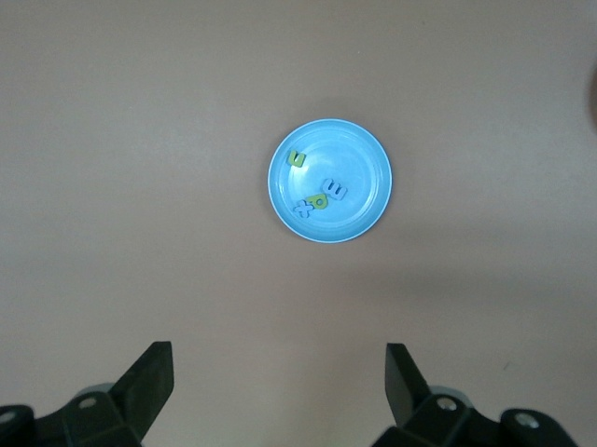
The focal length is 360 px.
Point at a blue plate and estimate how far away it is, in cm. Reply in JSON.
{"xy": [330, 171], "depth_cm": 60.1}
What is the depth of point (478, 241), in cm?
61.5
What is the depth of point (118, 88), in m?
0.60
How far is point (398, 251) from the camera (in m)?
0.62
